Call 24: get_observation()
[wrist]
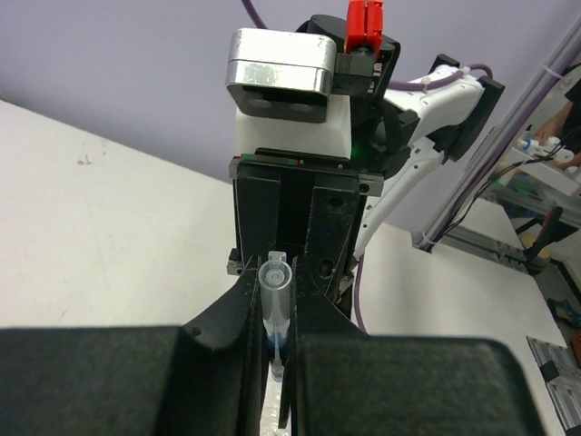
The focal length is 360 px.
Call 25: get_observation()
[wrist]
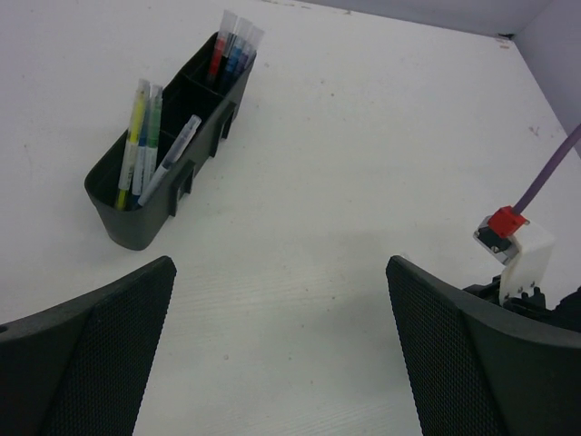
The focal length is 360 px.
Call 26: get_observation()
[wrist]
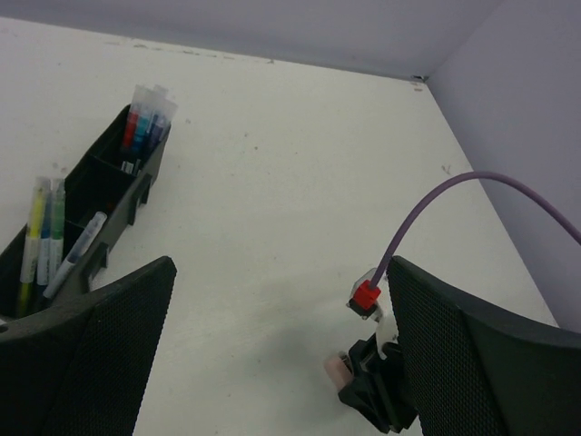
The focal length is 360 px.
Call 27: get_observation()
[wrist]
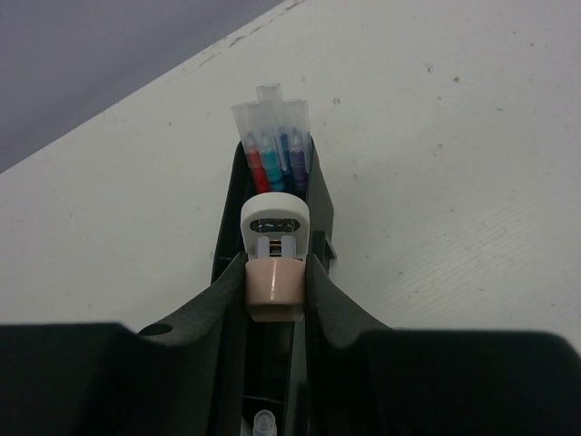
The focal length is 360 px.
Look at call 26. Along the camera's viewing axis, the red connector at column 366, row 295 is three hundred thirty-one millimetres out.
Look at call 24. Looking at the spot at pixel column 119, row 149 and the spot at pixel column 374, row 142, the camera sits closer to the spot at pixel column 374, row 142.
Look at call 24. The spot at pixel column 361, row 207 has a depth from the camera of two hundred six millimetres.
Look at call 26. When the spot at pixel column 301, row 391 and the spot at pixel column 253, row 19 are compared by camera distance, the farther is the spot at pixel column 253, row 19.
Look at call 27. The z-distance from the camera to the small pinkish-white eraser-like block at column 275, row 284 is one hundred twenty-three millimetres.
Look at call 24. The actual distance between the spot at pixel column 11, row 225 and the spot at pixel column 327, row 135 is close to five hundred eighty-six millimetres.
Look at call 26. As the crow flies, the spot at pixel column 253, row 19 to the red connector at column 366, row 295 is five hundred thirty-one millimetres.
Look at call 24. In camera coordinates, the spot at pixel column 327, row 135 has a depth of one hundred seventy-five millimetres.
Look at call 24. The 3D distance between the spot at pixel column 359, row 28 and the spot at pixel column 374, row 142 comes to one hundred fifty-two millimetres.
